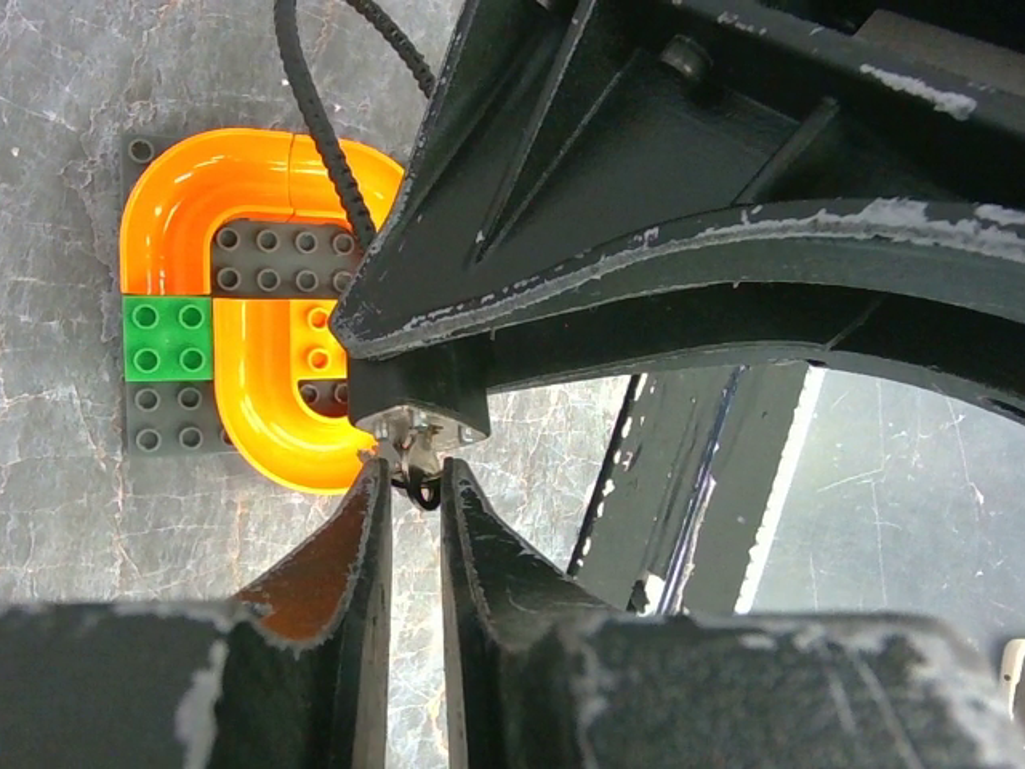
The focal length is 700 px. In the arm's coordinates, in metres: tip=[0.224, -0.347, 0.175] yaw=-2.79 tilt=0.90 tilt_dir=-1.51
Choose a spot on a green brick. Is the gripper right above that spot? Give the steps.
Green brick: at (167, 321)
Going straight down, the gripper lands at: (304, 424)
Gap right in the image ≈ -0.051 m
Gap up in the image ≈ 0.040 m
Image right, in the arm's axes = (cos(yaw), sin(yaw)) = (cos(-2.79), sin(-2.79)) = (-0.939, -0.344)
Image up, in the arm's axes = (-sin(yaw), cos(yaw)) = (0.344, -0.939)
Move = gap right * image right + gap up * image up = -0.051 * (-0.939, -0.344) + 0.040 * (0.344, -0.939) = (0.062, -0.020) m
New position = tip + move = (0.224, -0.347) + (0.062, -0.020) = (0.286, -0.367) m
Length of the move = sqrt(0.062^2 + (-0.020)^2) = 0.065 m
Lined up (within 0.02 m)? 0.065 >= 0.02, so no
